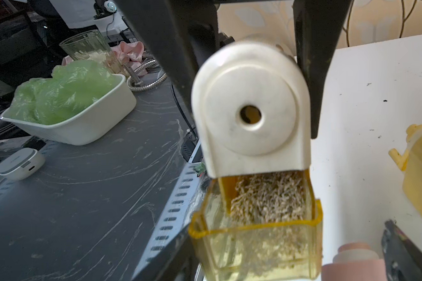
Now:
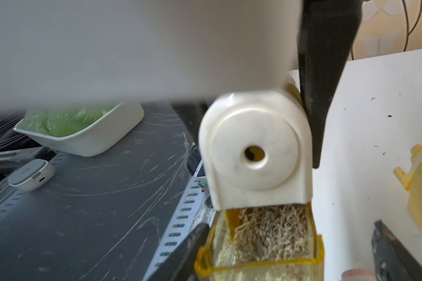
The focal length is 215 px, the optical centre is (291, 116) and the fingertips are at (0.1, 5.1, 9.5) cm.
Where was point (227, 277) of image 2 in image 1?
[223, 245]
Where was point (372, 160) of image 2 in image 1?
[367, 143]
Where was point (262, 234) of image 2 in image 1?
[259, 205]
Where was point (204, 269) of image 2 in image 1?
[198, 233]
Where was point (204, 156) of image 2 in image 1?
[197, 120]
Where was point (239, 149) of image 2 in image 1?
[234, 108]
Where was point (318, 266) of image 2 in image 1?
[316, 229]
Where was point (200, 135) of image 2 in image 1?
[193, 96]
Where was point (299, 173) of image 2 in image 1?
[297, 136]
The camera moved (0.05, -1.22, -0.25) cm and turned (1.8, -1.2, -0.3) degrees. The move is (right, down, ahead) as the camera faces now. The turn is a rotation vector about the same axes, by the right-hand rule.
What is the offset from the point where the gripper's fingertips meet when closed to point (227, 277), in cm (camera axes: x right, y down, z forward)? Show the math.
Match in image 1: (223, 245)
Lens distortion: small, but non-square pixels can throw off triangulation
Estimated depth ~ 8.4 cm
Right of the camera ~ -2.5 cm
Down from the camera ~ 5.9 cm
Offset = (right, down, depth) - fingertips = (-2.5, 5.9, 8.4) - (0.1, 5.1, 9.5) = (-2.6, 0.8, -1.1) cm
Is that point where the fingertips would close? maybe
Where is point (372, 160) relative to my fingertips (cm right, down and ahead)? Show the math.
Match in image 1: (367, 143)
Lens distortion: small
Without the rotation = (367, 143) rotated by (-1.8, 1.2, 0.3) degrees = (372, 151)
Shift in y = 151 - 160 = -9 px, too small to triangulate
Estimated depth ~ 31.4 cm
Right of the camera ~ 11.7 cm
Down from the camera ~ 6.0 cm
Offset = (right, down, depth) - fingertips = (11.7, 6.0, 31.4) - (0.1, 5.1, 9.5) = (11.6, 0.9, 21.9) cm
Is that point where the fingertips would close? no
